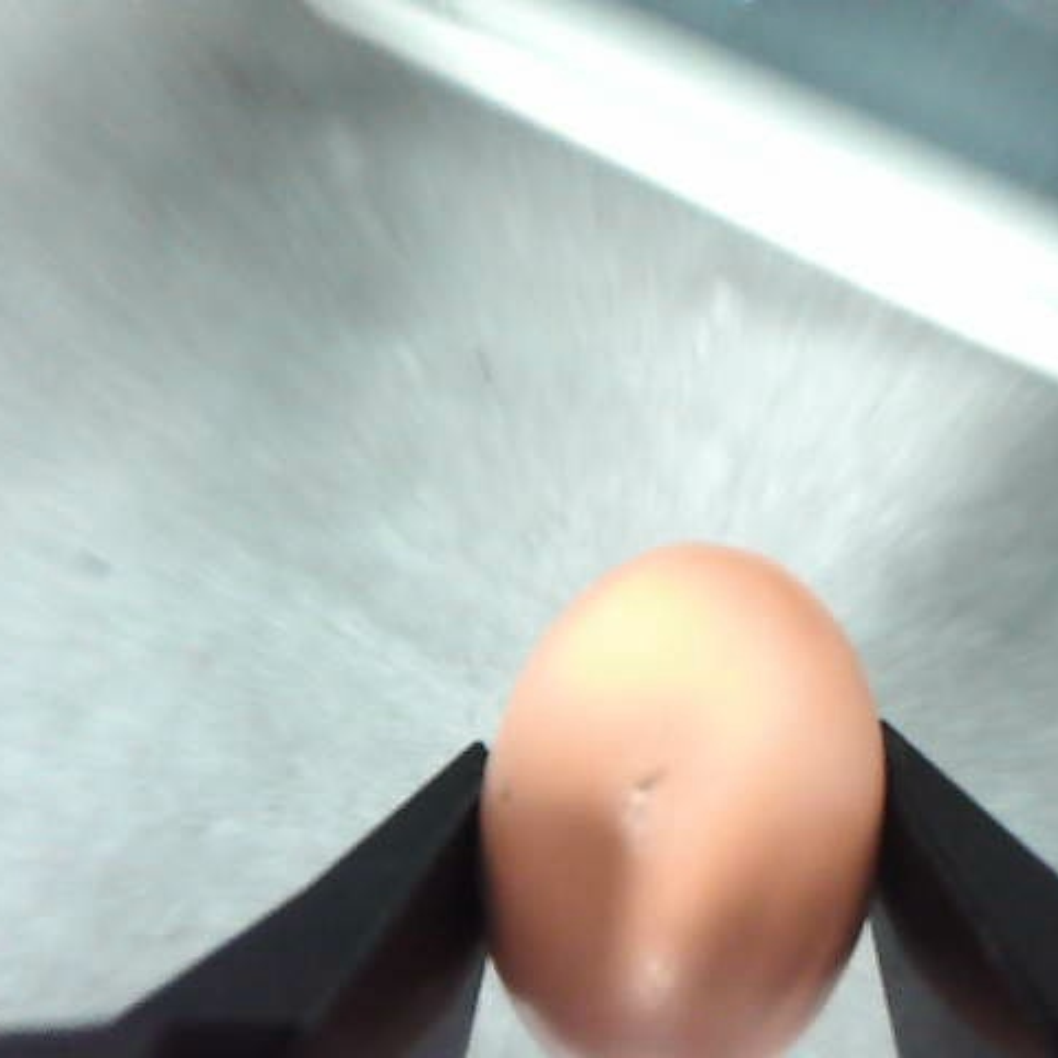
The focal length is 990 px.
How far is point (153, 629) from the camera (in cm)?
27.6
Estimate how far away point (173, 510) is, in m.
0.282
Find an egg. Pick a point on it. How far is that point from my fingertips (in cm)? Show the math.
Where the fingertips would meet: pixel (682, 764), depth ≈ 12.3 cm
Egg: pixel (684, 787), depth ≈ 8.6 cm
Forward = object depth − fingertip depth = 8.6 − 12.3 = -3.7 cm
Right of the fingertips ≈ 0.0 cm
Down from the fingertips ≈ -0.7 cm
Distance = √(forward² + right² + down²) = √((-3.7)² + 0.0² + (-0.7)²) = 3.8 cm
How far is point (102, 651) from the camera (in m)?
0.276
